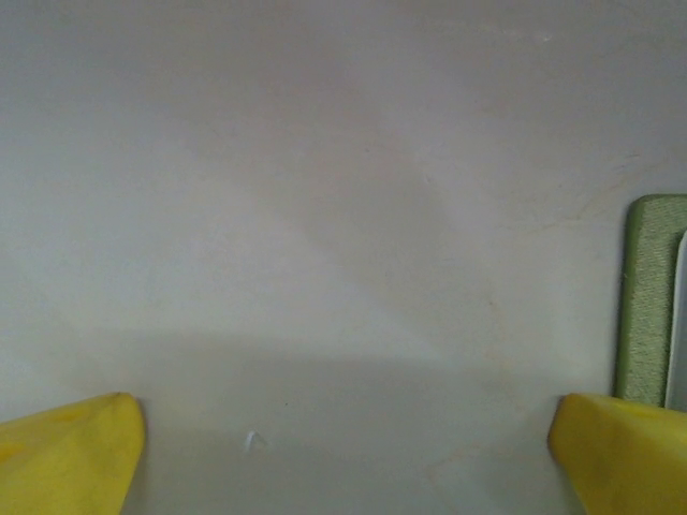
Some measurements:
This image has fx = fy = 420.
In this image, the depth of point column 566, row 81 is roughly 9 centimeters.
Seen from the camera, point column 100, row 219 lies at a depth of 9 centimeters.
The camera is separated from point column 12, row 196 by 10 centimeters.
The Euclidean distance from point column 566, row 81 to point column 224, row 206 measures 8 centimeters.
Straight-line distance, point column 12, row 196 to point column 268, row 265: 6 centimeters.
